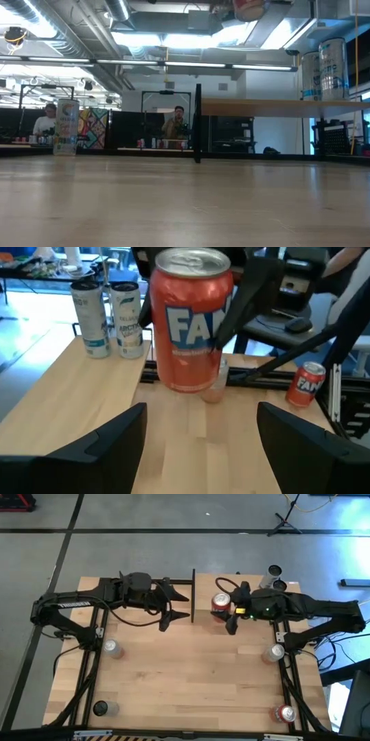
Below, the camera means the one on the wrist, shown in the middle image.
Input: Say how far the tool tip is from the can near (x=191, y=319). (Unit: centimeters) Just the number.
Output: 7.5
